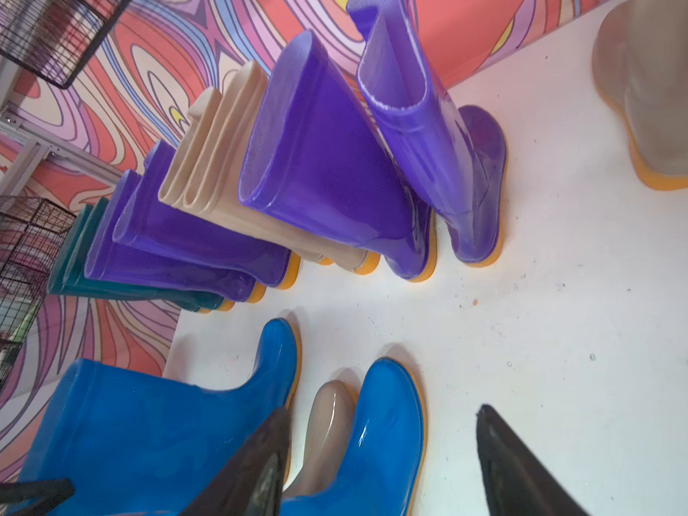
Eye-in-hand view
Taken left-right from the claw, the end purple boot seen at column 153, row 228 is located 30.9 cm to the left.
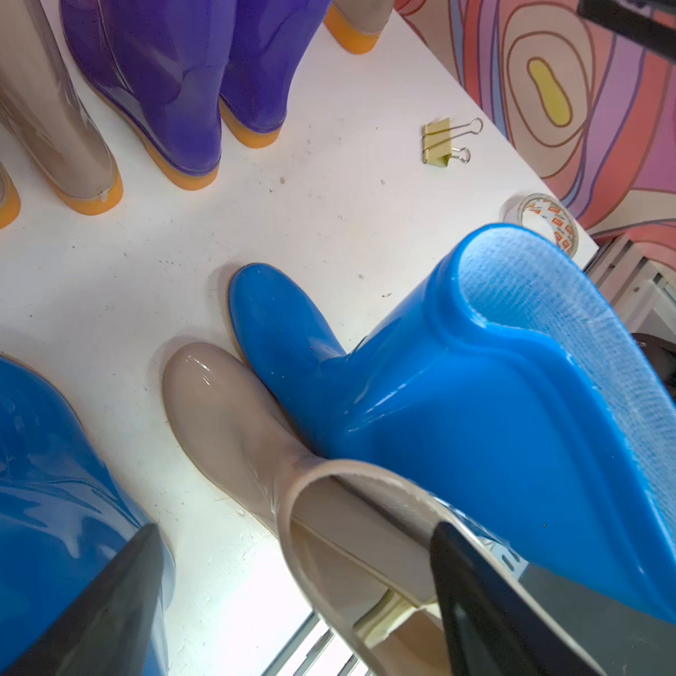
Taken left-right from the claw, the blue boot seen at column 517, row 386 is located 8.3 cm to the right.
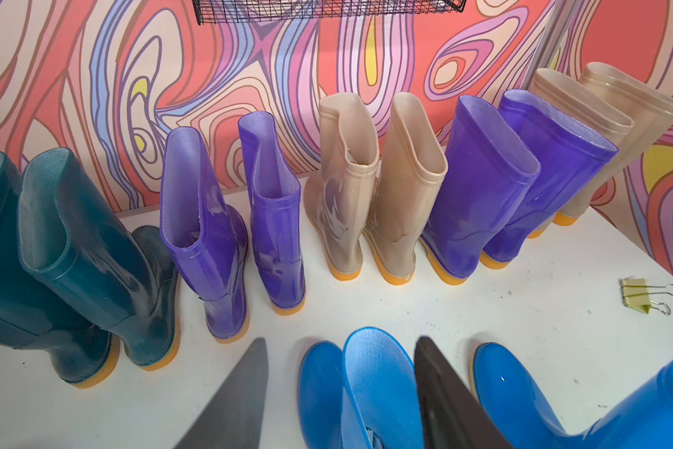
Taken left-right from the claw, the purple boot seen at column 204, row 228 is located 12.5 cm to the left.
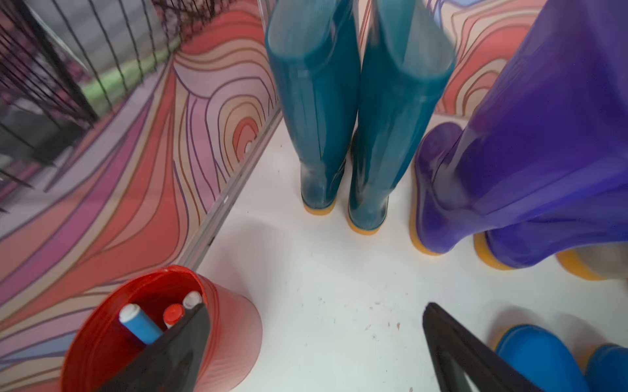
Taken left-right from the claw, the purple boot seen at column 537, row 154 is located 14.6 cm to the right.
